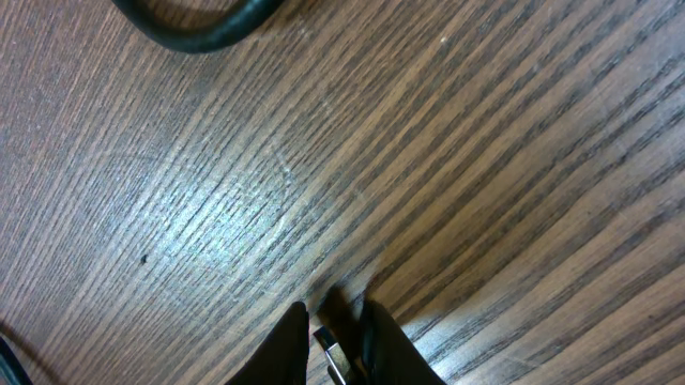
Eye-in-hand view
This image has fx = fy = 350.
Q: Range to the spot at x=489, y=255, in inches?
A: 3.3 in
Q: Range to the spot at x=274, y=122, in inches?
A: 3.4 in
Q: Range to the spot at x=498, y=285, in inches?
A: 3.4 in
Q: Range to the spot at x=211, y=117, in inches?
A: 3.6 in
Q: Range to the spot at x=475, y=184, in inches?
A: 3.1 in
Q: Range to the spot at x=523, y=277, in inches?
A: 3.3 in
